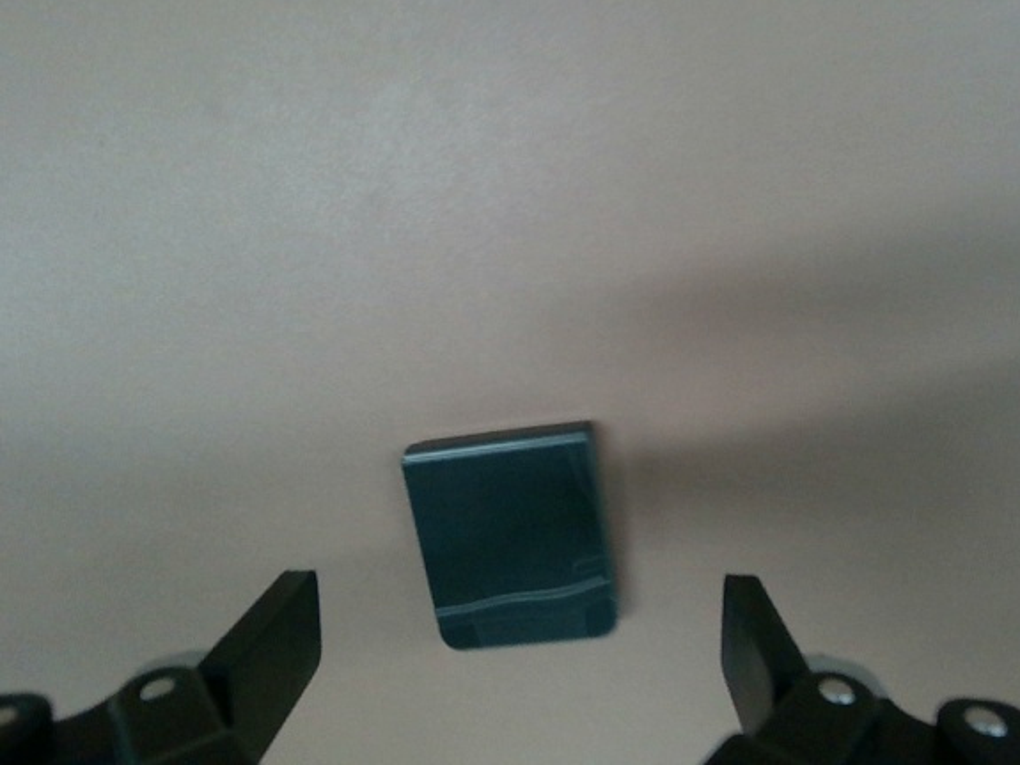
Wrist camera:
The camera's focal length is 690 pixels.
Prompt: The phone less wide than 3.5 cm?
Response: no

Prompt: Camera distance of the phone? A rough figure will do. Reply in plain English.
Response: Approximately 26 cm.

